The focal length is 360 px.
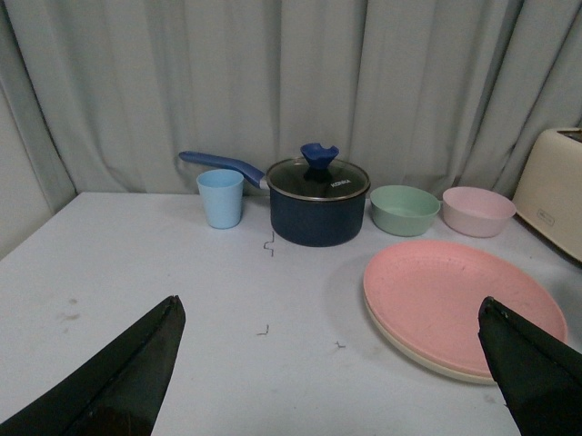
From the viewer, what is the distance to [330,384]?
36.7 centimetres

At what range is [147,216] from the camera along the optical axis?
656 mm

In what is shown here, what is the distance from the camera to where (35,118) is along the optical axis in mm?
603

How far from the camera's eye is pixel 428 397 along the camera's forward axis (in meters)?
0.36

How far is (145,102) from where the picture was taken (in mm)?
599

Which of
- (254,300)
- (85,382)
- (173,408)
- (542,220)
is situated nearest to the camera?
(85,382)

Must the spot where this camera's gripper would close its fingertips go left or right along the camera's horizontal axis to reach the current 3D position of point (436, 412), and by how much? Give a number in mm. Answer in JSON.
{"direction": "right", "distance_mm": 129}

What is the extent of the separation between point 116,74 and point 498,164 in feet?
2.23

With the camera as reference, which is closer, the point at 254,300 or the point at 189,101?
the point at 254,300

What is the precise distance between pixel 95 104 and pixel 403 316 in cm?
59.4

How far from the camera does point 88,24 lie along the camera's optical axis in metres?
0.54

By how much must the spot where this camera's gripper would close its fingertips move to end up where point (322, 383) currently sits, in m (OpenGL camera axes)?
(0.023, -0.142, -0.267)

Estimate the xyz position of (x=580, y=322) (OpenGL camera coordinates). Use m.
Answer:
(0.358, -0.123, -0.445)

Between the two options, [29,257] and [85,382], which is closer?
[85,382]

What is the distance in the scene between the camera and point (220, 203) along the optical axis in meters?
0.59

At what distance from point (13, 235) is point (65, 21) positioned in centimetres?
34.3

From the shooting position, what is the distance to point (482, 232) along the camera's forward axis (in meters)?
0.61

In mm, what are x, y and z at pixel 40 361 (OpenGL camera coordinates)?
(-271, -150, -390)

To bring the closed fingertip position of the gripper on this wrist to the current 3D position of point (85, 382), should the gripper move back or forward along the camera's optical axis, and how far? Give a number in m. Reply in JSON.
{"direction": "back", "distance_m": 0.034}

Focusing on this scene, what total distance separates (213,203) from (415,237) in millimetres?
342

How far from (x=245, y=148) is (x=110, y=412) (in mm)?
616

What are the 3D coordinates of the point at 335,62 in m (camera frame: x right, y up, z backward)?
(0.069, 0.252, -0.566)

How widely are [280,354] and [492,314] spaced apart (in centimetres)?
33.3

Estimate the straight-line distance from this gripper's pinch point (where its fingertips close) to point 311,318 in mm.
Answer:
355

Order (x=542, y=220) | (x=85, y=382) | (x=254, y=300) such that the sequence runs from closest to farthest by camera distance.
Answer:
1. (x=85, y=382)
2. (x=254, y=300)
3. (x=542, y=220)

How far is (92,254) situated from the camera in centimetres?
55.6
